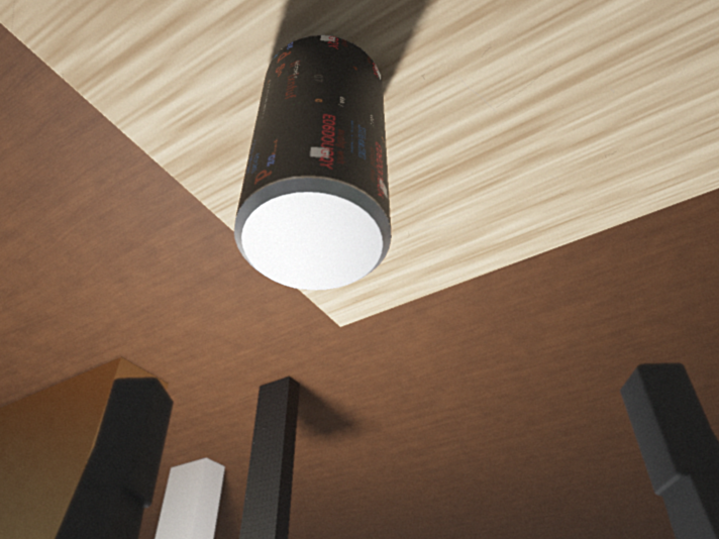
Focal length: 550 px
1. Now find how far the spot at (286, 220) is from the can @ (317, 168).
Close to 25 millimetres.
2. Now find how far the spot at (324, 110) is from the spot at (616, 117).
Close to 189 millimetres.
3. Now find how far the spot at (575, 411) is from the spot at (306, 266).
Close to 2276 millimetres.
